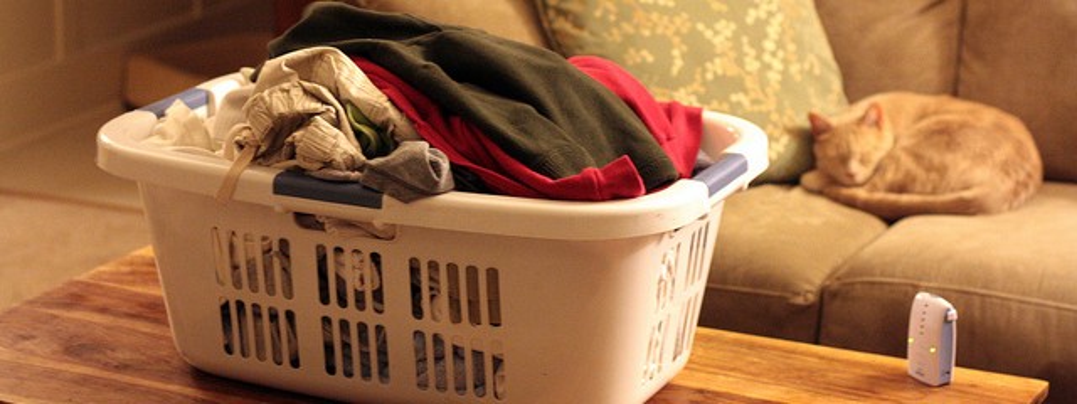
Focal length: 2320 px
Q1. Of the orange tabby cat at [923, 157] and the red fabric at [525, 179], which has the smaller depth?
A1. red fabric

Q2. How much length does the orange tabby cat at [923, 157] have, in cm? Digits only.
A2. 36.7

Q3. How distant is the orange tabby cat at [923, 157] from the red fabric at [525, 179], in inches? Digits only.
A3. 53.8

